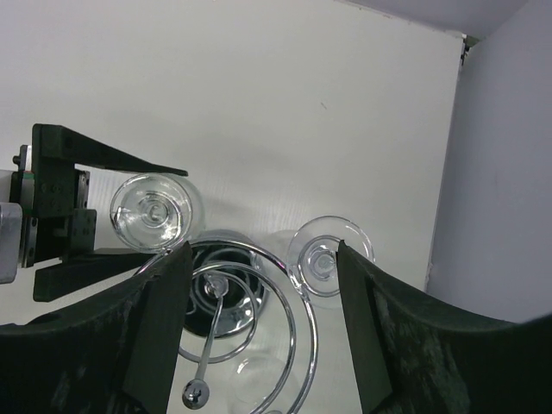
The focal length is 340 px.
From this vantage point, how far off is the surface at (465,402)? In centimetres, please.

Somewhere near 5 centimetres.

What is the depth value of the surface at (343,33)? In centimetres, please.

I'd say 53 centimetres.

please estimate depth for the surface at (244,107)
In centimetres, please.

Somewhere near 50 centimetres.

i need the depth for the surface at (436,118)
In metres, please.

Roughly 0.54 metres from the viewpoint.

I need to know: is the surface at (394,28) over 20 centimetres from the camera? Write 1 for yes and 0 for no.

1

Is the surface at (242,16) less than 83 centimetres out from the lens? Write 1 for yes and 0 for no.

1

